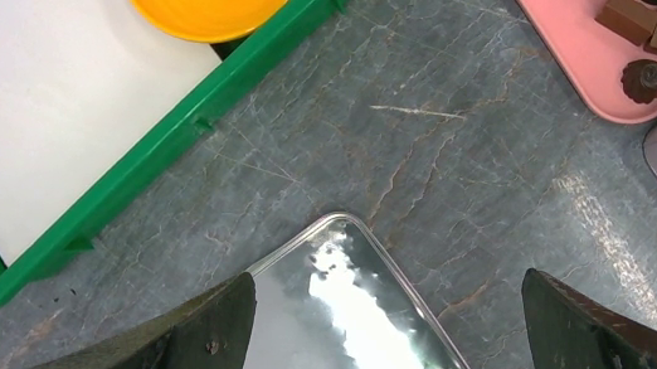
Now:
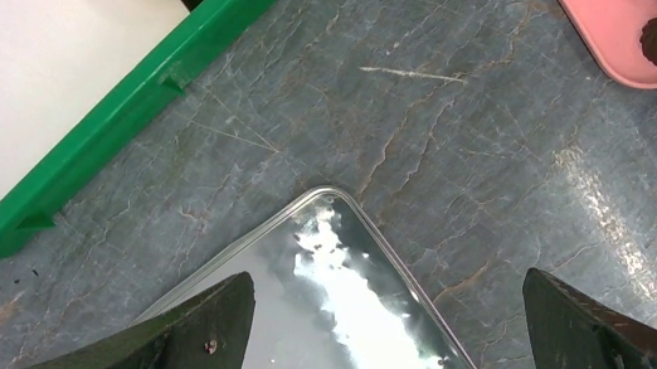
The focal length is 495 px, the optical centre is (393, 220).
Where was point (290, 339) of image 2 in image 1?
[305, 353]
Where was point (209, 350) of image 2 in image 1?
on the gripper
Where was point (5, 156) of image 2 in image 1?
[52, 186]
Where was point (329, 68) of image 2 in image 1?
[342, 107]
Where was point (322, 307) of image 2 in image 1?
[335, 324]
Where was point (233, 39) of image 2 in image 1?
[257, 81]
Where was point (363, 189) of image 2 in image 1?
[372, 215]
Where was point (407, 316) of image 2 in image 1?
[413, 332]
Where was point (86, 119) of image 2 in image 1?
[129, 152]
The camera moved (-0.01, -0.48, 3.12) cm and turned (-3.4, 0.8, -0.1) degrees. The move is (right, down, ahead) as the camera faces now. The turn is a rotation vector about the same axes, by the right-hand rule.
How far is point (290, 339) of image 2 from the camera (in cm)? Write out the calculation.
In image 1: (305, 353)
Lens distortion: small
Corrected for the turn = (305, 353) rotated by (3.4, -0.8, 0.1) degrees = (299, 322)
Shift in y = 322 − 339 = -17 px
Pixels from centre = 322 − 220 = 102 px
Depth = (focal length × move down − pixels from centre × move ahead) / shift = (495 × (-0.48) − 102 × 3.12) / (-17) = (-237.6 − 318.24) / (-17) = -555.84 / (-17) = 32.7 cm
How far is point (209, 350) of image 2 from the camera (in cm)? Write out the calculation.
In image 1: it moves with the camera, so can't triangulate
Depth ≈ 11.3 cm
